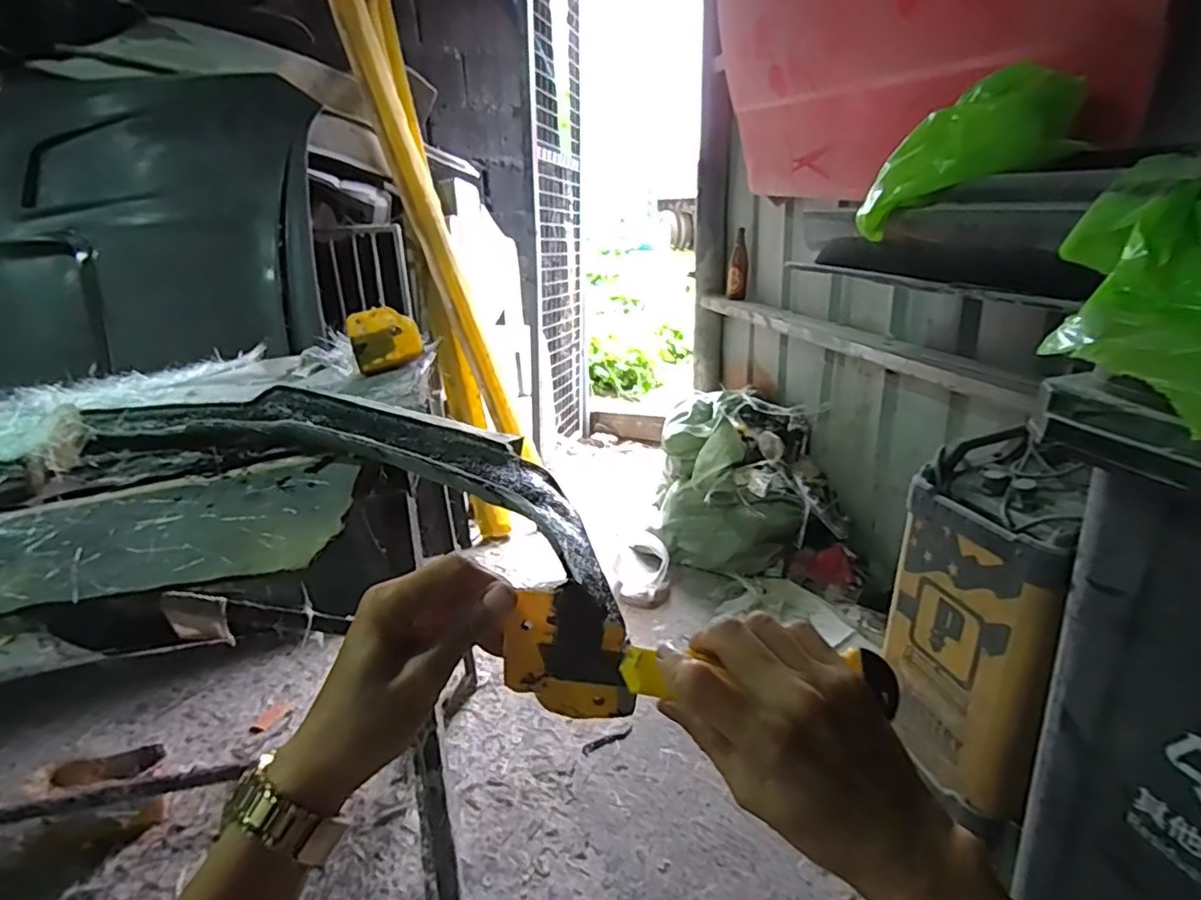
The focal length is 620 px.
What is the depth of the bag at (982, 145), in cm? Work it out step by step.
Endpoints: (867, 193), (1086, 93)
Physical span: about 36.9 cm
Apparent span = sqrt((1086 - 867)^2 + (193 - 93)^2) = 241 px
Depth = focal length * physical span / apparent span = 620 * 36.9 / 241 = 94.9 cm
